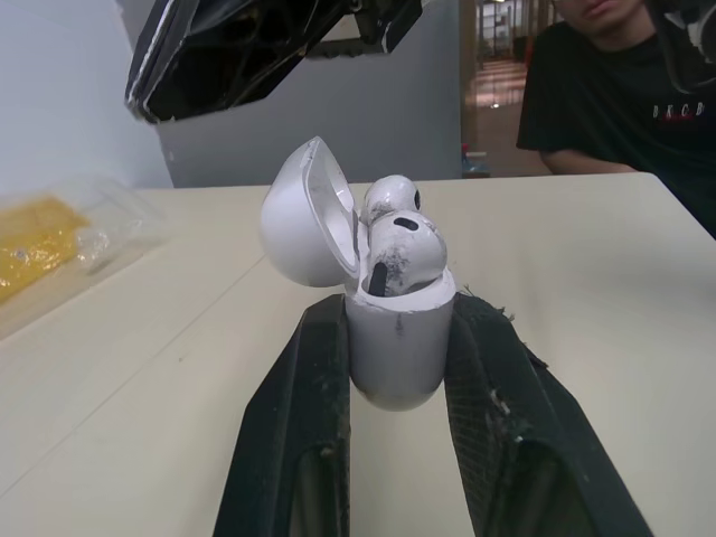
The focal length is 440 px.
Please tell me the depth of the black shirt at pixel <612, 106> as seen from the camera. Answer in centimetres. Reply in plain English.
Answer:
The camera is separated from the black shirt at pixel <612, 106> by 83.3 centimetres.
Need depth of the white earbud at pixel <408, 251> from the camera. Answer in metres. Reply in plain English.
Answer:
The white earbud at pixel <408, 251> is at a depth of 0.076 metres.
